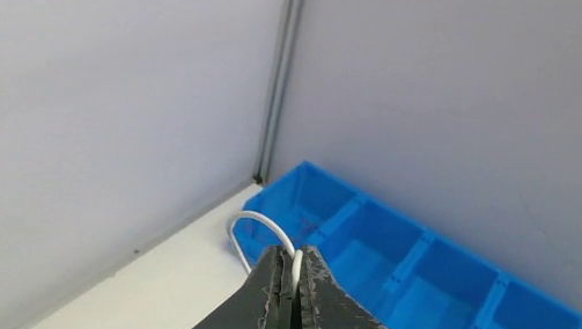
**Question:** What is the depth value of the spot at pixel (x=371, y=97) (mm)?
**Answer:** 962 millimeters

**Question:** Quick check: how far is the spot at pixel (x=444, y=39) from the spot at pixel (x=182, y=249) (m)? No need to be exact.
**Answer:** 0.61 meters

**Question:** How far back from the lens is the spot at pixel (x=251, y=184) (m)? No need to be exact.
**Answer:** 1.16 meters

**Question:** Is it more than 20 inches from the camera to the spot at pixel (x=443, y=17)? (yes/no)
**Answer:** Yes

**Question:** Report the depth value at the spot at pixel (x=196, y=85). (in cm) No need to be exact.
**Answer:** 86 centimeters

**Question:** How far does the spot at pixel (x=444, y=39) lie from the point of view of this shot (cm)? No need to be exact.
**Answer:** 83 centimeters

